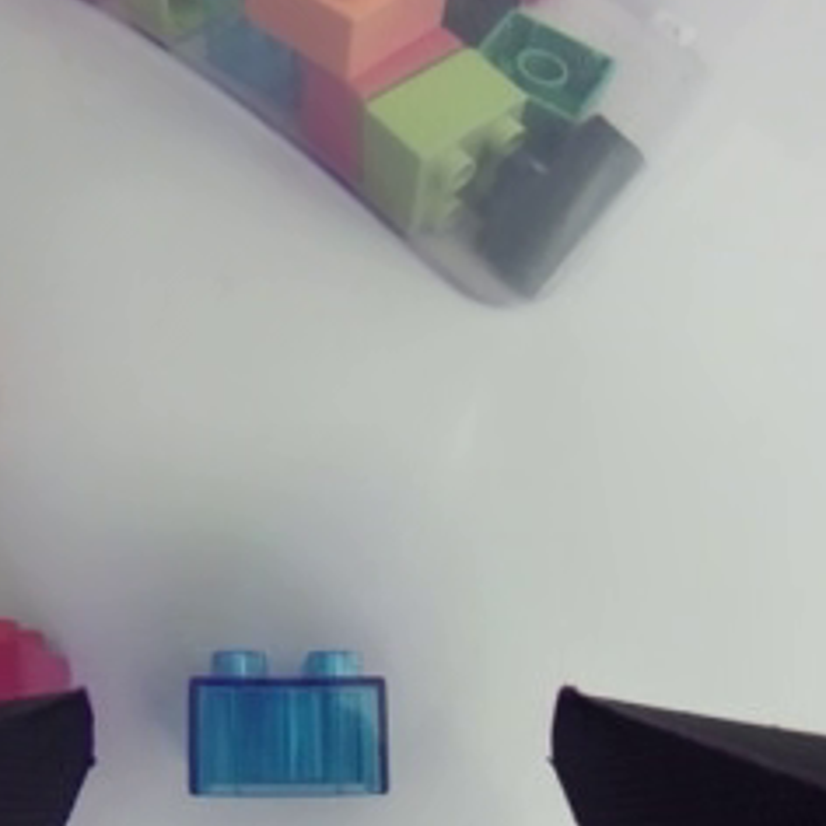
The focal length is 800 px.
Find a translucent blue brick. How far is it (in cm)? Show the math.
Position in the image: (292, 729)
Endpoints: (187, 724), (386, 724)
Span in pixels = 386 - 187 = 199 px
True span ≈ 3.2 cm
Depth = focal length × true span / span in pixels = 800 × 3.2 / 199 = 12.9 cm
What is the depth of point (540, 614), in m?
0.161
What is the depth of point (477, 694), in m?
0.156
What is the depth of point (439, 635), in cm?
15.8
